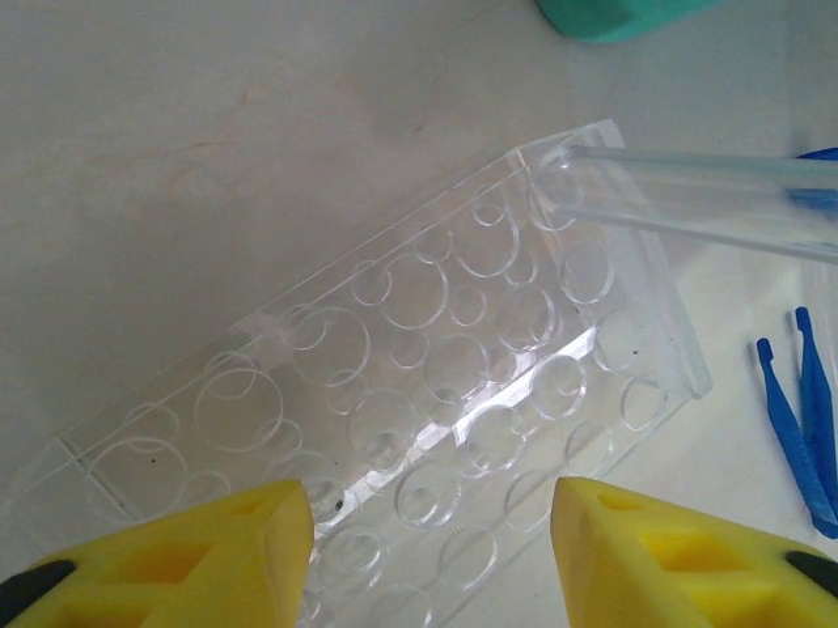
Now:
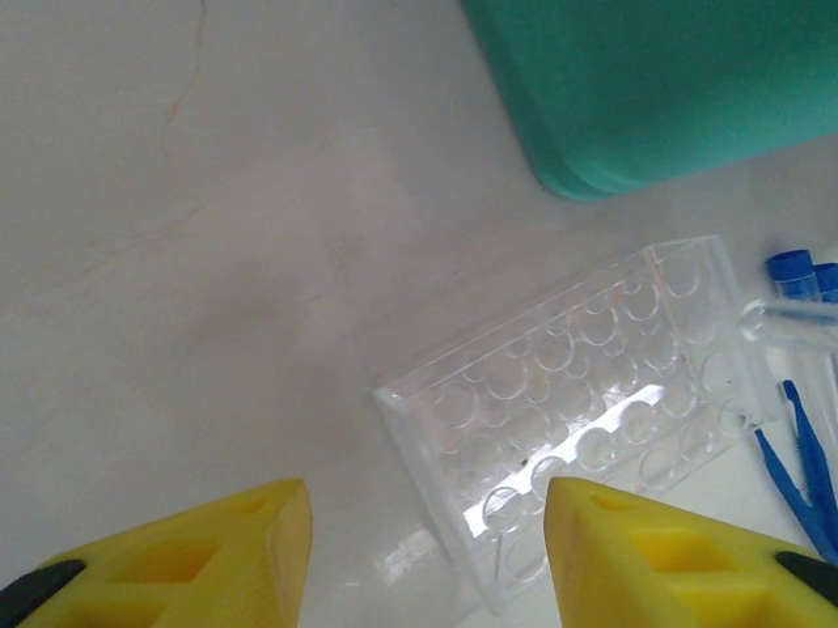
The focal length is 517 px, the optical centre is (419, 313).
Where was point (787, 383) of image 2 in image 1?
[800, 311]
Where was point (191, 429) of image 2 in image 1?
out of view
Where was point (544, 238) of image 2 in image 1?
[540, 94]
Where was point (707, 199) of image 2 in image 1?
[738, 69]
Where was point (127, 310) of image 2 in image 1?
out of view
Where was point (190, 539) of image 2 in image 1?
on the gripper
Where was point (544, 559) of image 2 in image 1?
[519, 524]
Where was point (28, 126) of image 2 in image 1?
out of view
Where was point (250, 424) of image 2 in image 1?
[91, 342]
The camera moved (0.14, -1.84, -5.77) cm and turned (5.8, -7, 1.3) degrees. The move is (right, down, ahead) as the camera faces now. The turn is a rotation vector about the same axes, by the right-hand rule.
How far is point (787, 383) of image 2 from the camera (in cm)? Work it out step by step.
In image 1: (800, 311)
Lens distortion: small
Without the rotation = (800, 311) rotated by (-5.8, 7, -1.3) degrees = (910, 356)
Disparity in x = 910 - 787 = 123 px
Pixels from centre = 910 - 419 = 491 px
Depth = (focal length * move right - pixels from centre * move ahead) / disparity = (517 * 0.14 - 491 * (-5.77)) / 123 = (72.38 - (-2833.07)) / 123 = 2905.45 / 123 = 23.6 cm
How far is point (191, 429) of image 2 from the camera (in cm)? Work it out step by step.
In image 1: out of view, so can't triangulate
Estimated depth: about 16.4 cm
